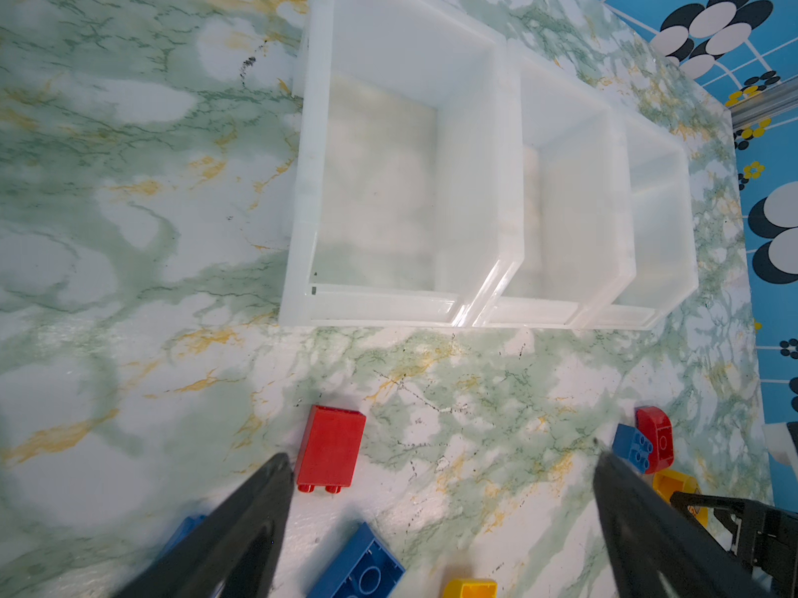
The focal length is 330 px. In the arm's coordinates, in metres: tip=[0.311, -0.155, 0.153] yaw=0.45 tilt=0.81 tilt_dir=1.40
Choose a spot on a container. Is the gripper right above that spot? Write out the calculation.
Container: at (406, 227)
Where the gripper would land: (321, 398)
Error right in the image ≈ 0.055 m
Error up in the image ≈ 0.113 m
Image right, in the arm's axes = (cos(yaw), sin(yaw)) = (cos(0.45), sin(0.45)) = (0.900, 0.435)
Image up, in the arm's axes = (-sin(yaw), cos(yaw)) = (-0.435, 0.900)
Move = error right * image right + error up * image up = 0.055 * (0.900, 0.435) + 0.113 * (-0.435, 0.900) = (0.000, 0.126) m
Goal = tip + move = (0.311, -0.155) + (0.000, 0.126) = (0.311, -0.029) m
Distance to move = sqrt(0.000^2 + 0.126^2) = 0.126 m
Lined up (within 0.02 m)? 0.126 >= 0.02, so no
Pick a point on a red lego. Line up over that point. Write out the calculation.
Red lego: at (336, 426)
Where the gripper would land: (321, 398)
Error right in the image ≈ 0.006 m
Error up in the image ≈ -0.014 m
Image right, in the arm's axes = (cos(yaw), sin(yaw)) = (cos(0.45), sin(0.45)) = (0.900, 0.435)
Image up, in the arm's axes = (-sin(yaw), cos(yaw)) = (-0.435, 0.900)
Move = error right * image right + error up * image up = 0.006 * (0.900, 0.435) + (-0.014) * (-0.435, 0.900) = (0.011, -0.010) m
Goal = tip + move = (0.311, -0.155) + (0.011, -0.010) = (0.322, -0.165) m
Distance to move = sqrt(0.011^2 + (-0.010)^2) = 0.015 m
Lined up before moving (within 0.02 m)? 0.015 < 0.02, so yes
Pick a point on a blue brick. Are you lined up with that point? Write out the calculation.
Blue brick: at (366, 571)
Where the gripper would land: (321, 398)
Error right in the image ≈ 0.025 m
Error up in the image ≈ -0.090 m
Image right, in the arm's axes = (cos(yaw), sin(yaw)) = (cos(0.45), sin(0.45)) = (0.900, 0.435)
Image up, in the arm's axes = (-sin(yaw), cos(yaw)) = (-0.435, 0.900)
Move = error right * image right + error up * image up = 0.025 * (0.900, 0.435) + (-0.090) * (-0.435, 0.900) = (0.062, -0.070) m
Goal = tip + move = (0.311, -0.155) + (0.062, -0.070) = (0.373, -0.225) m
Distance to move = sqrt(0.062^2 + (-0.070)^2) = 0.094 m
Lined up (within 0.02 m)? 0.094 >= 0.02, so no
